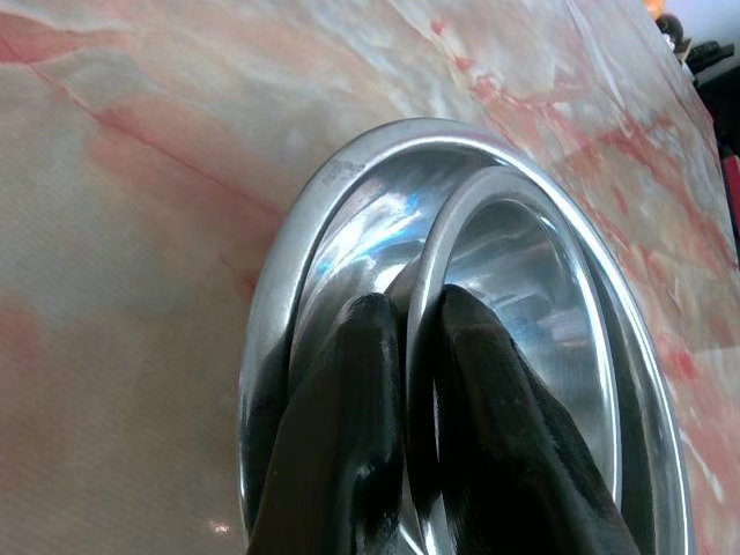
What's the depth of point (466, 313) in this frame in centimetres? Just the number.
8.2

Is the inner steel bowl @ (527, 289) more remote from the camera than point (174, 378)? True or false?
true

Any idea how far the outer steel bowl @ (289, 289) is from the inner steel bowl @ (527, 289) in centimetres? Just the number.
9.5

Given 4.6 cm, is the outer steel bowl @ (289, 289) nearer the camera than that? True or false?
false

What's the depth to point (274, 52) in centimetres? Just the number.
16.8

